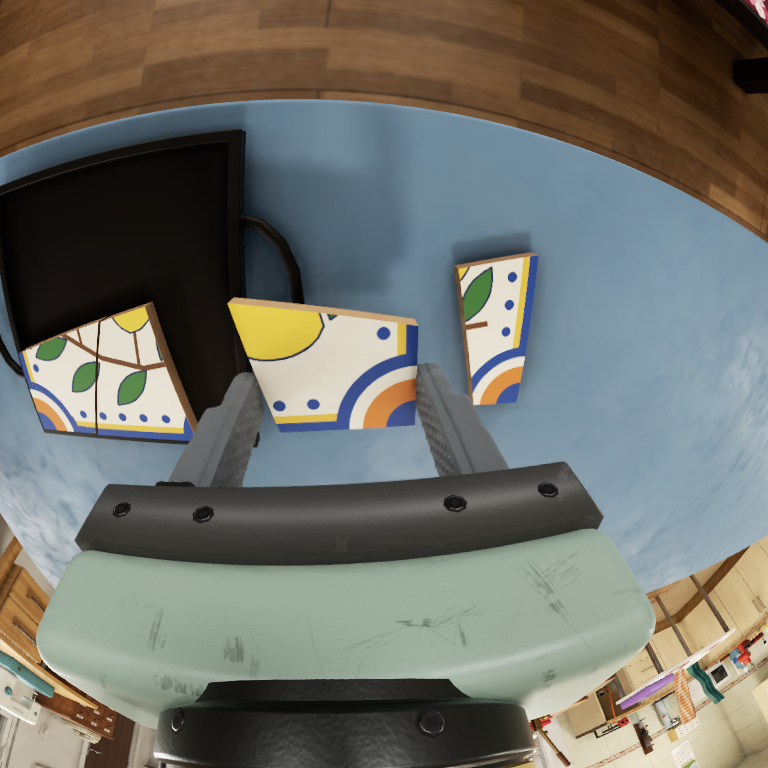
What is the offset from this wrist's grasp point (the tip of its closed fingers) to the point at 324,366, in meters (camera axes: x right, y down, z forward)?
(-0.004, -0.009, -0.010)

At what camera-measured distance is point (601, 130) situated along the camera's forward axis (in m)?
0.813

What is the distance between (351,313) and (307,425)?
0.177 feet

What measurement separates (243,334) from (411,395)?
75mm

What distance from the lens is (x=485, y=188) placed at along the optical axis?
165 mm

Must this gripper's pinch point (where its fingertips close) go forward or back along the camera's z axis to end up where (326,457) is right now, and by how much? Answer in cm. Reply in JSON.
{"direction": "forward", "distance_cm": 6.9}

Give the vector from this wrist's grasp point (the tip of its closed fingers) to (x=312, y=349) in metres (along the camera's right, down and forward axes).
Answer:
(-0.009, -0.015, -0.014)

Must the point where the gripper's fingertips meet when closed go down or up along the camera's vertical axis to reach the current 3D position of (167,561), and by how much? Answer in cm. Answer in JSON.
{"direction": "down", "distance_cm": 3.1}

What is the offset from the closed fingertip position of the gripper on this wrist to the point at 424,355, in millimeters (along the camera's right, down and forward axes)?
(42, -17, 43)

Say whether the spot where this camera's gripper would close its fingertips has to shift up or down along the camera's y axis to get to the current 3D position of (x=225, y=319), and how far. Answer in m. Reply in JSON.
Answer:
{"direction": "up", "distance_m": 0.033}

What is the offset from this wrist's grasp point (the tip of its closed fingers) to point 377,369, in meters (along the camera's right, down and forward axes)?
(0.017, -0.008, -0.007)

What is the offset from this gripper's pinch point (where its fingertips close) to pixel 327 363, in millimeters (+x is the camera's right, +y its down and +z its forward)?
(-3, -10, -11)

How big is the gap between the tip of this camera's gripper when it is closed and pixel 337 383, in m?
0.006

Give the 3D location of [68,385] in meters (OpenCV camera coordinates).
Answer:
(-0.184, 0.001, 0.166)

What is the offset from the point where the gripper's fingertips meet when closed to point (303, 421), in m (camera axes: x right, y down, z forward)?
(-0.016, 0.015, 0.001)

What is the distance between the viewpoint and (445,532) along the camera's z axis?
0.064 metres

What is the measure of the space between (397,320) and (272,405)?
0.212 ft

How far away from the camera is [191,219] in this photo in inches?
5.75

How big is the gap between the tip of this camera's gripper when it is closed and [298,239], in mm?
75

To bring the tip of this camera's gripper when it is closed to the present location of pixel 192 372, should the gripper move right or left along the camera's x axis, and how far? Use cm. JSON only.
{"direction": "left", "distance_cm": 8.1}
